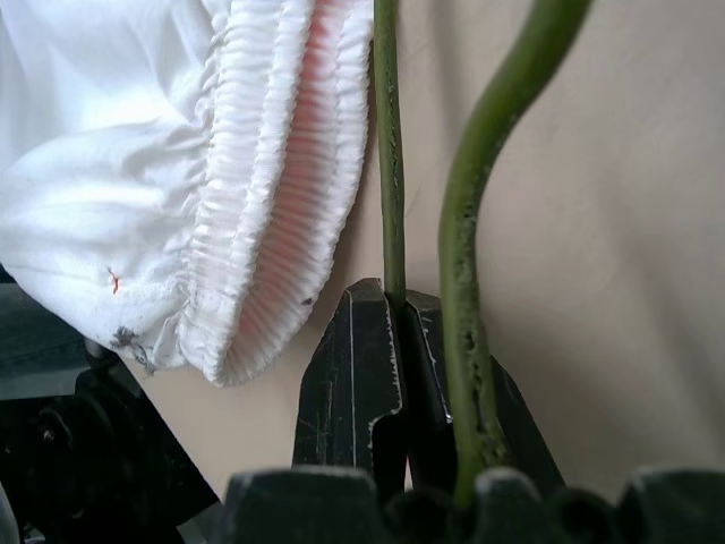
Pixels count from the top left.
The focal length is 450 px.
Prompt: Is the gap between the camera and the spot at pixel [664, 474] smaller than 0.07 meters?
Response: yes

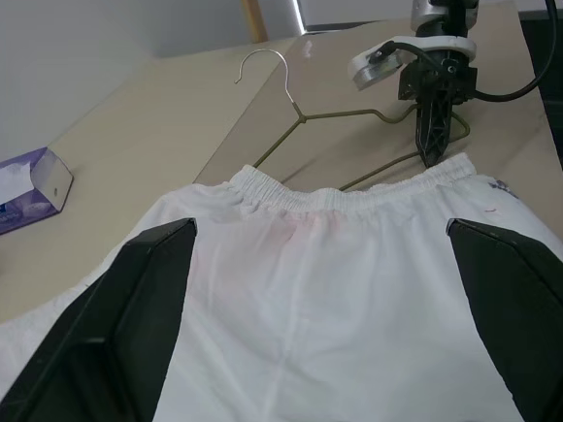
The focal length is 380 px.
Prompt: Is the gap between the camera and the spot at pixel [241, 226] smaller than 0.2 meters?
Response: no

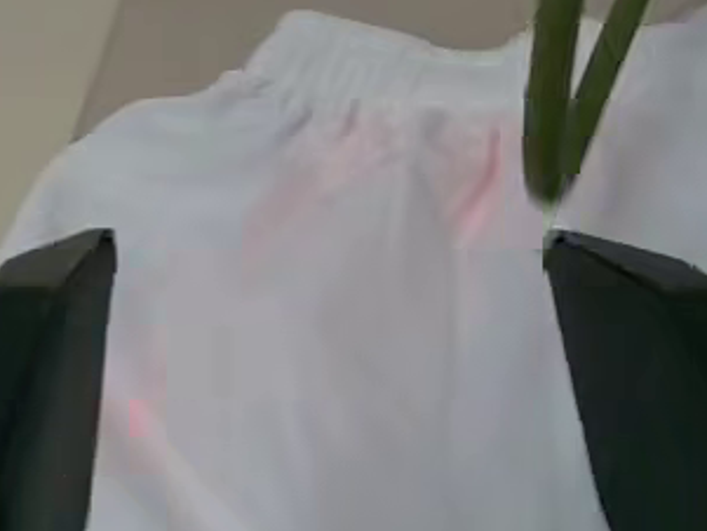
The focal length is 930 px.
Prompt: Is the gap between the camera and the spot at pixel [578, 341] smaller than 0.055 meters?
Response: no

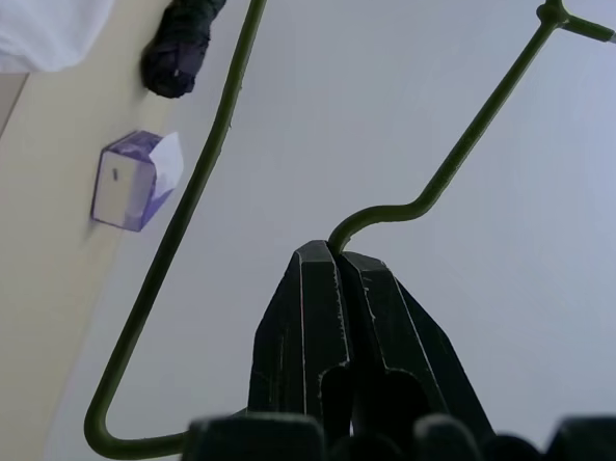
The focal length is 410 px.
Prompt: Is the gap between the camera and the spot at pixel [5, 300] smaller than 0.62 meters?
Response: yes

